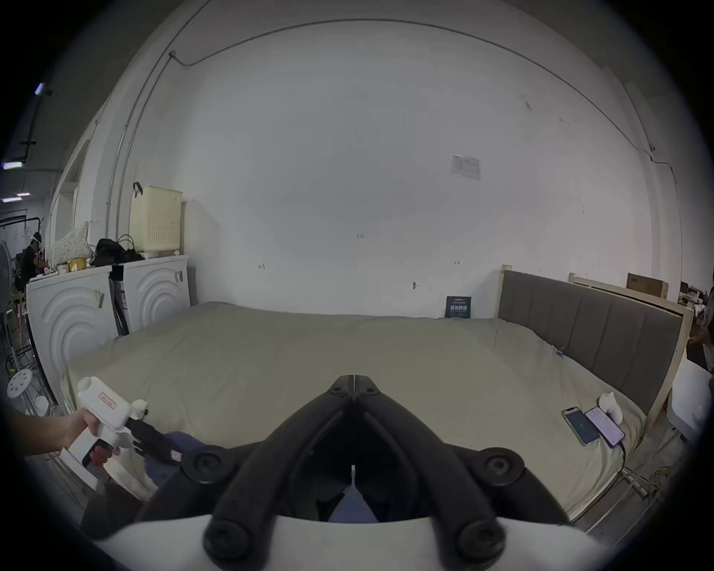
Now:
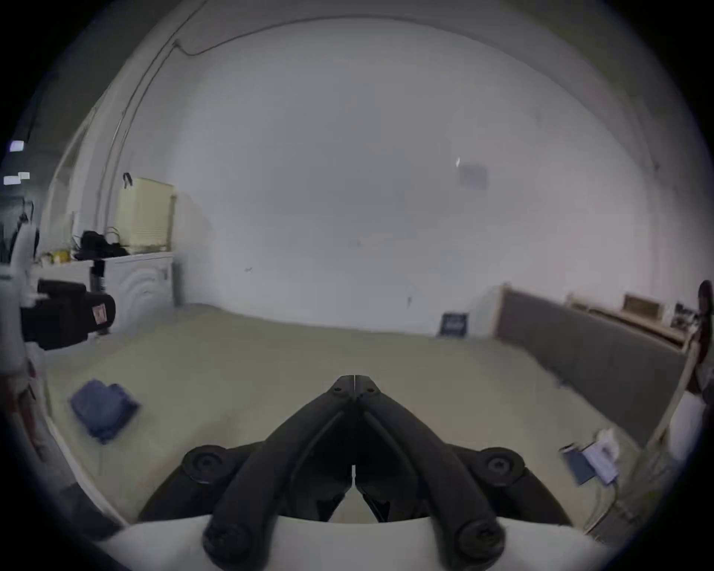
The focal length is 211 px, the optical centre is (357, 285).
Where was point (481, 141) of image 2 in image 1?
[474, 132]
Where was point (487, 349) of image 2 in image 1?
[490, 329]
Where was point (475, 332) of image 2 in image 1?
[478, 313]
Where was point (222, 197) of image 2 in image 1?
[231, 201]
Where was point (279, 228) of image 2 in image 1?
[288, 226]
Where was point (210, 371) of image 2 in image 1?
[232, 356]
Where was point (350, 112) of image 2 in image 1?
[347, 113]
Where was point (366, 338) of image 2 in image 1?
[374, 323]
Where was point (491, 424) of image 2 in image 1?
[492, 390]
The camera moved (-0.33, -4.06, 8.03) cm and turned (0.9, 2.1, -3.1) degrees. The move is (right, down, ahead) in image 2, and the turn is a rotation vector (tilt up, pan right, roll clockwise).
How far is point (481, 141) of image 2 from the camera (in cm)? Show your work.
In image 1: (474, 132)
Lens distortion: too large to triangulate
Depth by eye: about 101.4 cm
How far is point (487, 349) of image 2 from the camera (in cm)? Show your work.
In image 1: (490, 329)
Lens distortion: too large to triangulate
Depth by eye: about 91.8 cm
